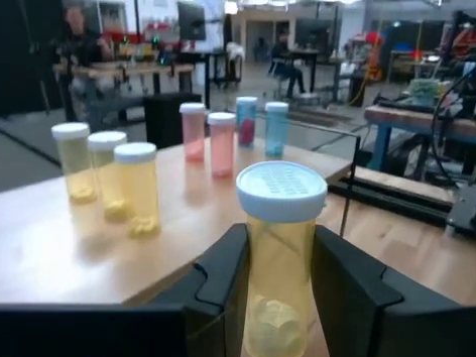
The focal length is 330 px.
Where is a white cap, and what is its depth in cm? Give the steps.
Position in the image: (282, 190)
Opposite edges: (237, 192), (326, 192)
Size in the image = 326 - 237 = 89 px
Physical size: about 2.3 cm
Depth = focal length * physical size / size in the image = 330 * 2.3 / 89 = 8.5 cm
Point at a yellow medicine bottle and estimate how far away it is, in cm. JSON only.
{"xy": [134, 155], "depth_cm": 20.2}
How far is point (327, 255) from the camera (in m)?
0.086
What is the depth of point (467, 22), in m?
2.336
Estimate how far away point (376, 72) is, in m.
5.469
